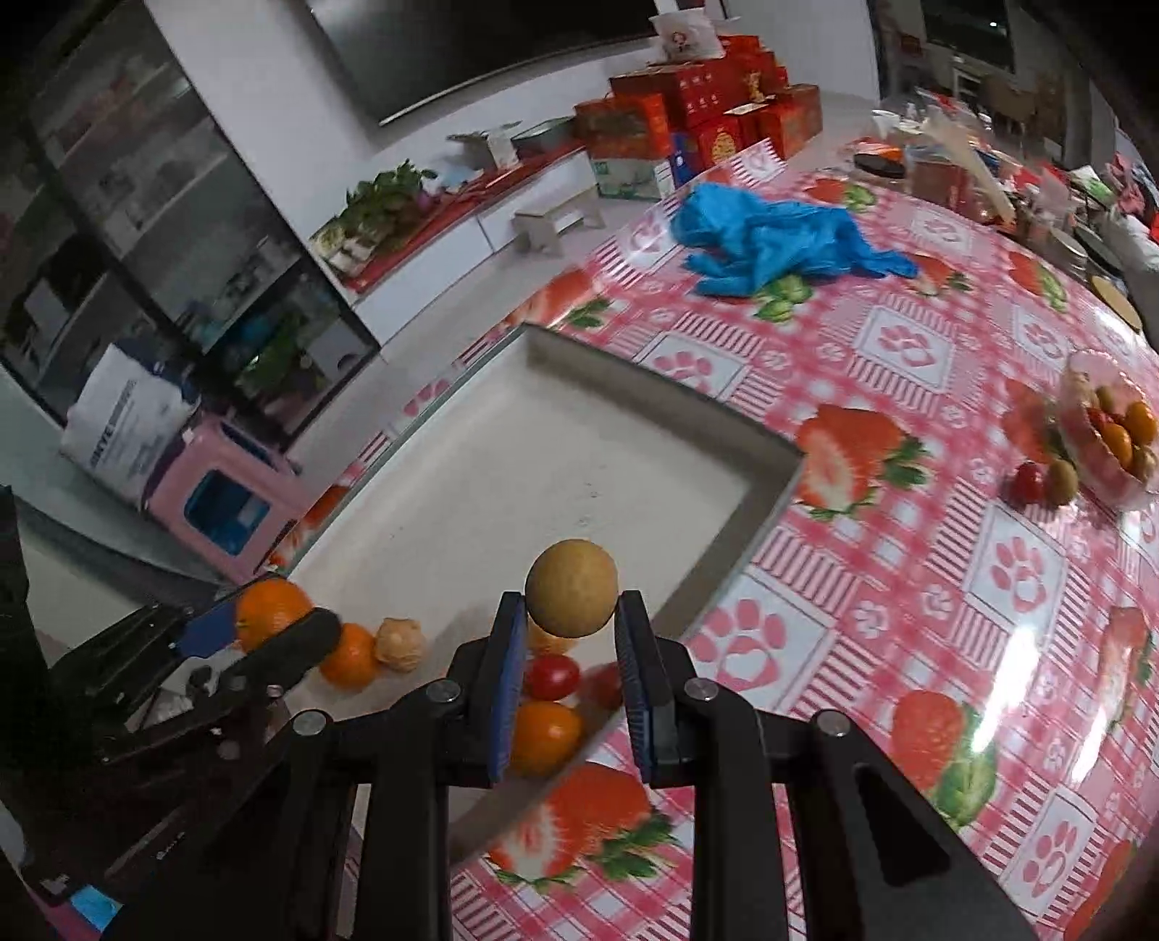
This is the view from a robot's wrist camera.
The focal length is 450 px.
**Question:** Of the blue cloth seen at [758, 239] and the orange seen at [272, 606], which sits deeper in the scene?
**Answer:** the blue cloth

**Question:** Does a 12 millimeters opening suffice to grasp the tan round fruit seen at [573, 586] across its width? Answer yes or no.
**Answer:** no

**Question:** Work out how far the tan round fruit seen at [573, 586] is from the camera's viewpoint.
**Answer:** 111 millimeters

